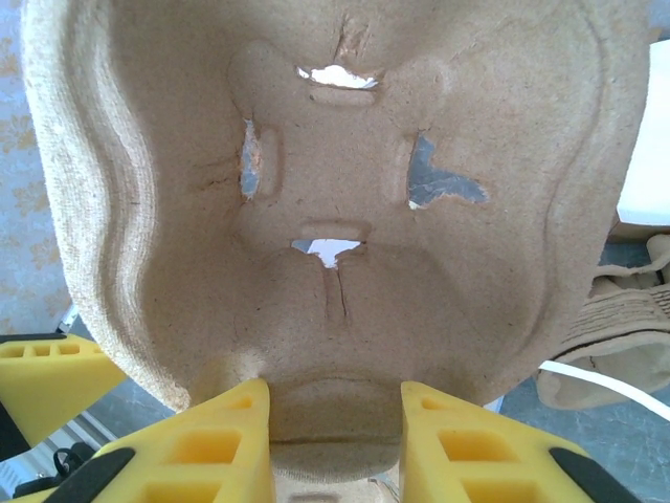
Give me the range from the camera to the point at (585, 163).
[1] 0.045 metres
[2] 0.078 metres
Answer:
2
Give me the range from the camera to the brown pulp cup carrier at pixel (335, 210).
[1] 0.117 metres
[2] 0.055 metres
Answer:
1
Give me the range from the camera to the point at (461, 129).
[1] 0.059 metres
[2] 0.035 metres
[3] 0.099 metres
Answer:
3
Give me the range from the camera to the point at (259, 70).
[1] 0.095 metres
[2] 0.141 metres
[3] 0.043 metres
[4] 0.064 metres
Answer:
1
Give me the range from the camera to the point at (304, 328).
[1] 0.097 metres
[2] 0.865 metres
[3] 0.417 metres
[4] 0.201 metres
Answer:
1
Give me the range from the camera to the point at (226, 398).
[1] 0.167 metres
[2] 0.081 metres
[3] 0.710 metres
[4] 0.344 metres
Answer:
2
